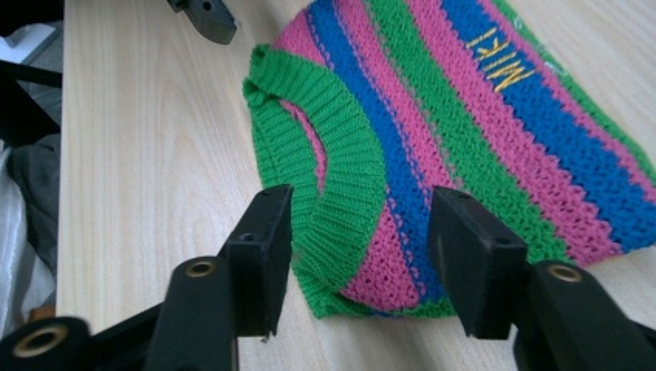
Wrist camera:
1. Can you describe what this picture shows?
A striped knitted garment in green, pink and blue lies on a light wooden surface, with black gripper fingers in front of it.
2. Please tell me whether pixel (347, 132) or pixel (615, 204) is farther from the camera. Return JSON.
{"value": "pixel (347, 132)"}
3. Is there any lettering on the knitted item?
Yes, there is.
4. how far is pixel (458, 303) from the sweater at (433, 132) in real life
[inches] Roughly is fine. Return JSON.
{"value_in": 3}
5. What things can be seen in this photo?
A striped knitted garment, a pale wooden tabletop, black gripper fingers, another dark object at the top, and some grey and white items off to the left.
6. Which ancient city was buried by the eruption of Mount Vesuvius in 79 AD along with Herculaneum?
Pompeii was buried by that eruption.
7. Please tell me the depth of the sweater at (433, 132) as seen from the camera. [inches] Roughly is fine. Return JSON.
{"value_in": 5}
